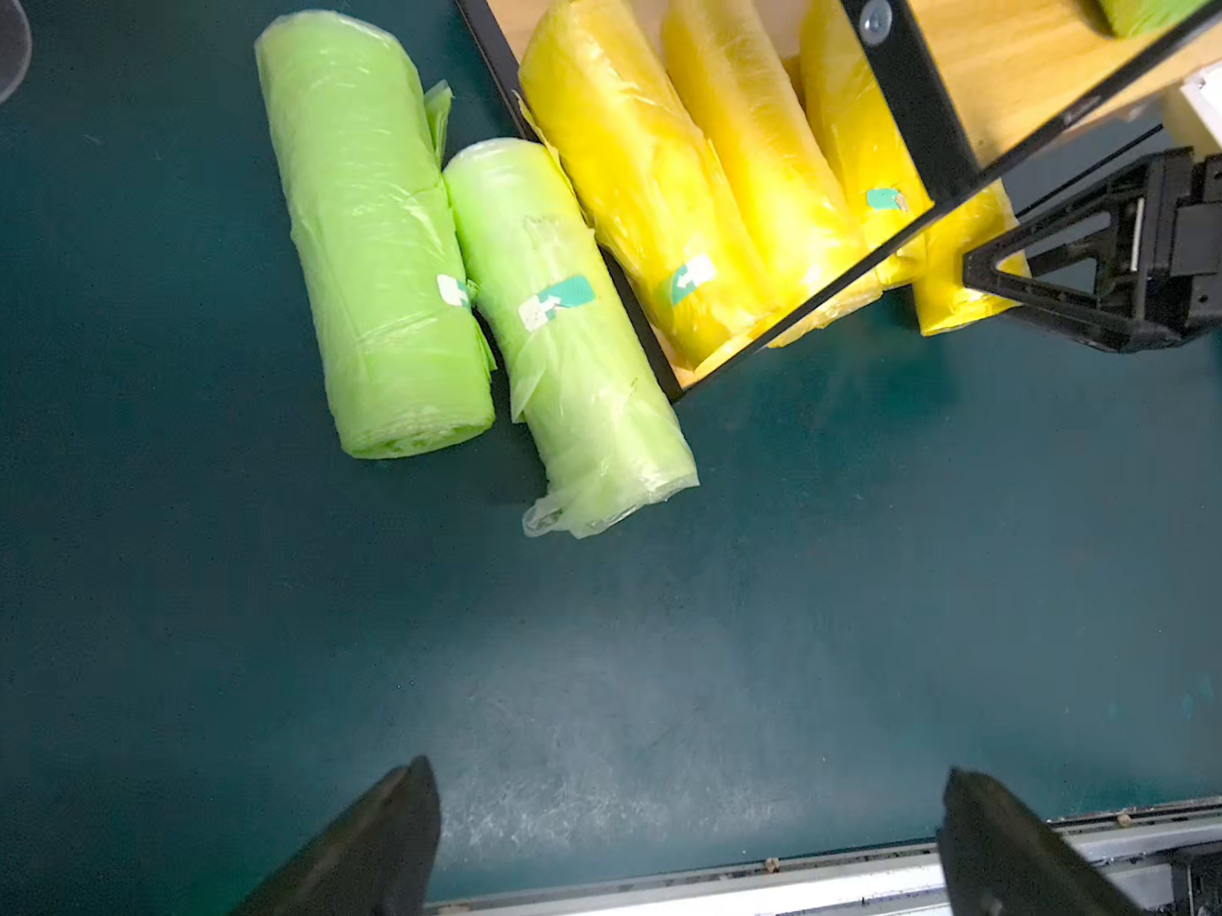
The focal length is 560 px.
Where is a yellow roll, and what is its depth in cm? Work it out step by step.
Position in the image: (641, 165)
Edges: (587, 212), (706, 143)
Size in pixels = √((706 − 587)² + (212 − 143)²) = 138 px
Actual size ≈ 5.3 cm
Depth = focal length × actual size ÷ size in pixels = 560 × 5.3 ÷ 138 = 21.5 cm
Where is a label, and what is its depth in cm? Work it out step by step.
Position in the image: (563, 295)
Edges: (520, 319), (589, 284)
Size in pixels = √((589 − 520)² + (319 − 284)²) = 77 px
Actual size ≈ 2.8 cm
Depth = focal length × actual size ÷ size in pixels = 560 × 2.8 ÷ 77 = 20.4 cm
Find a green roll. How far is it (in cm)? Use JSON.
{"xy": [407, 361], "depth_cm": 18.2}
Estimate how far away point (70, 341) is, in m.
0.19
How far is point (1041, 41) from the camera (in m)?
0.13
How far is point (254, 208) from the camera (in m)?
0.21
